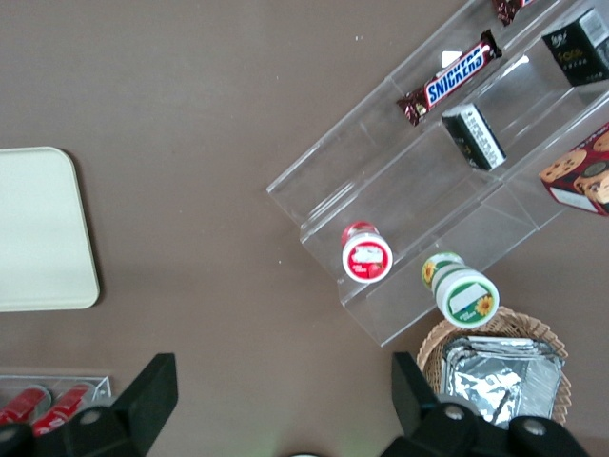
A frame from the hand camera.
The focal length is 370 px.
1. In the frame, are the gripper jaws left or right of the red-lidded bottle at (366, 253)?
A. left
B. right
A
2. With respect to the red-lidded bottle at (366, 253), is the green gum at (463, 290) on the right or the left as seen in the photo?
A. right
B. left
A
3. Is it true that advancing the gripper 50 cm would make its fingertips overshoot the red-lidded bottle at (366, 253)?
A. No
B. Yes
B
